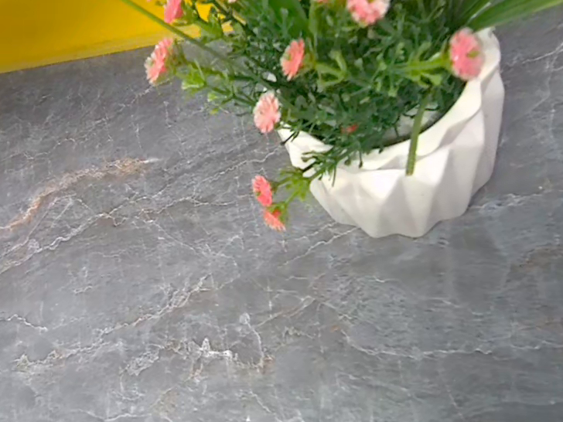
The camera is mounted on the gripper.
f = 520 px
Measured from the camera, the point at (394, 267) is 10.2 in away.
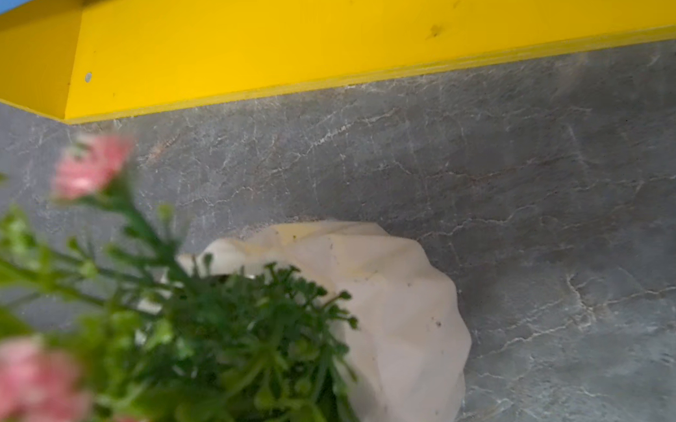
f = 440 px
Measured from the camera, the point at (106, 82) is 15.5 in away.
